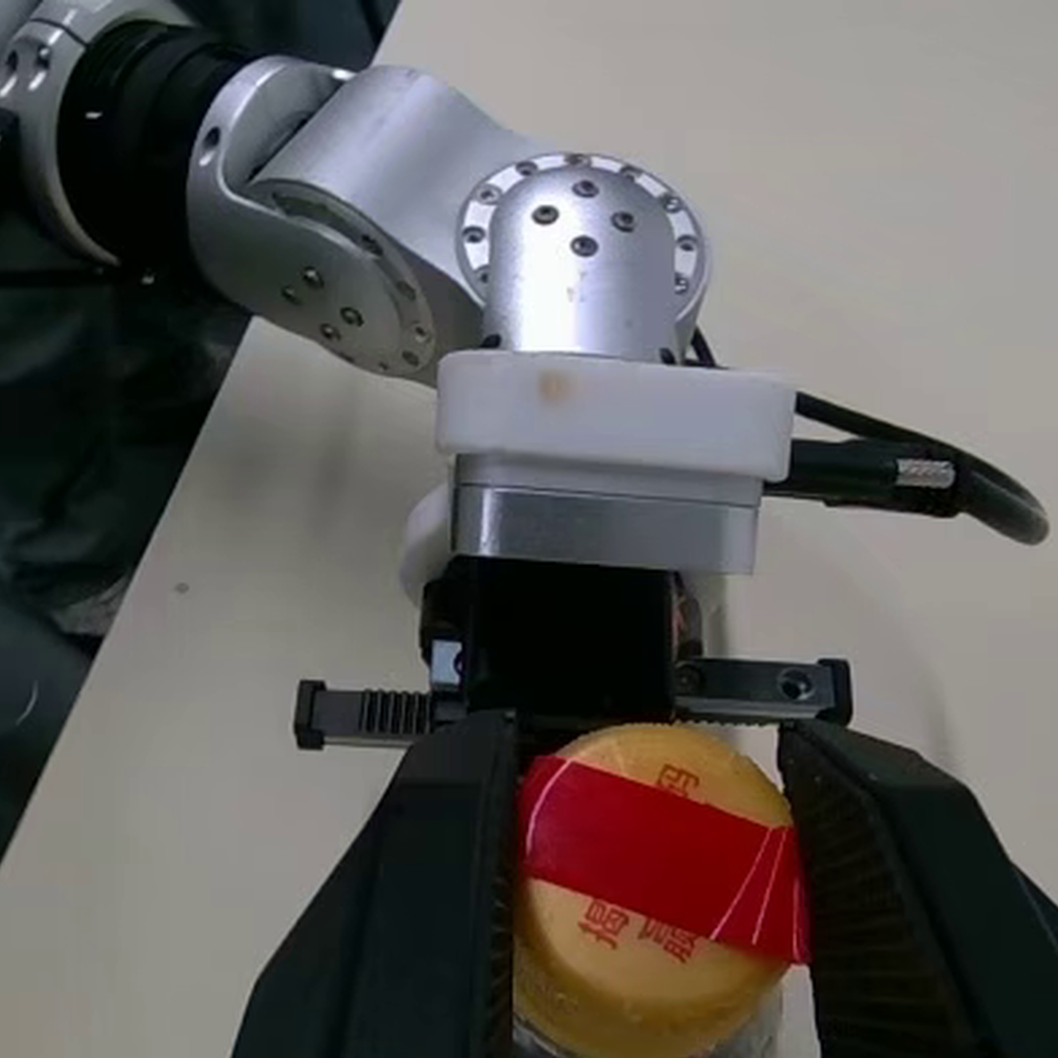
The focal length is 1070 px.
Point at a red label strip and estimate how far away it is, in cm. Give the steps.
Location: (614, 838)
Edges: (651, 915), (687, 799)
Size in the image = √((687 - 651)² + (915 - 799)²) = 121 px
True size ≈ 1.0 cm
Depth = focal length × true size / size in the image = 1070 × 1.0 / 121 = 8.8 cm
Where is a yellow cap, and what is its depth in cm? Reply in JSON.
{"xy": [638, 991], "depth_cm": 8.6}
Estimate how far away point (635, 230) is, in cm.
20.1
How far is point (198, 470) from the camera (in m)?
0.332
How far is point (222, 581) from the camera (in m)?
0.310
